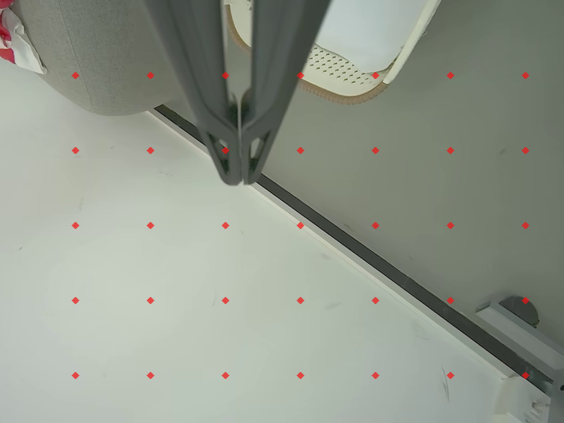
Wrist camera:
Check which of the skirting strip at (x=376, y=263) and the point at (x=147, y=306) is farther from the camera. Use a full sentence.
Comparing the point at (x=147, y=306) and the skirting strip at (x=376, y=263), the more distant object is the skirting strip at (x=376, y=263).

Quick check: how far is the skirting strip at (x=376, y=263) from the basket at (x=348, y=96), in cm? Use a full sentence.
Between the skirting strip at (x=376, y=263) and the basket at (x=348, y=96), the distance is 48.8 centimeters.

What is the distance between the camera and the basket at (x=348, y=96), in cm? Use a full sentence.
In camera coordinates, the basket at (x=348, y=96) has a depth of 40.9 centimeters.

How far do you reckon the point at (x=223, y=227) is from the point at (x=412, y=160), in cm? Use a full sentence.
Going straight from the point at (x=223, y=227) to the point at (x=412, y=160) covers 45.6 centimeters.

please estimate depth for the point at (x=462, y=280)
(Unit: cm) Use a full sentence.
The point at (x=462, y=280) lies at roughly 67.7 centimeters from the camera.

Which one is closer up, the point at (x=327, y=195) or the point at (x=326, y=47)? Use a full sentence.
Depth-wise, of the point at (x=327, y=195) and the point at (x=326, y=47), the nearer is the point at (x=326, y=47).

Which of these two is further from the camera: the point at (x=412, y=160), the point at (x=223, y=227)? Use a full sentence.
In terms of distance to the camera, between the point at (x=412, y=160) and the point at (x=223, y=227) the larger belongs to the point at (x=223, y=227).

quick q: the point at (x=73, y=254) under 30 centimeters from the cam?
no

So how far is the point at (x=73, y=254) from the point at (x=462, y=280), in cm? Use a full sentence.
The vector from the point at (x=73, y=254) to the point at (x=462, y=280) has a length of 88.1 centimeters.

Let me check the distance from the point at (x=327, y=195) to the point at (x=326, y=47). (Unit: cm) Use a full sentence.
The vector from the point at (x=327, y=195) to the point at (x=326, y=47) has a length of 37.1 centimeters.

